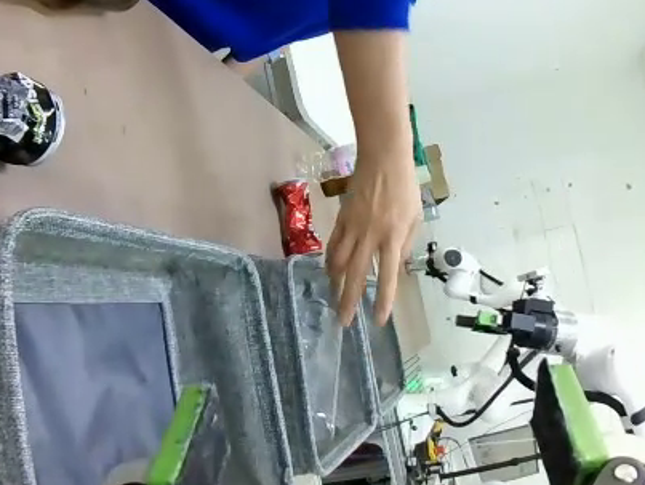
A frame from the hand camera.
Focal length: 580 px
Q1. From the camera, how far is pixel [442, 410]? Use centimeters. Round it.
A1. 221

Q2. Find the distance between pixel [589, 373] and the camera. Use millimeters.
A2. 975

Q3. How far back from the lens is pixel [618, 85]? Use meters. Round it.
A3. 3.43

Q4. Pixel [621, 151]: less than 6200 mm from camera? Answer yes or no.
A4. Yes.

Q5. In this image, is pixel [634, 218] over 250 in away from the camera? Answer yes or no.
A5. No.

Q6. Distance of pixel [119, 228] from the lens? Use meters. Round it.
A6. 0.32

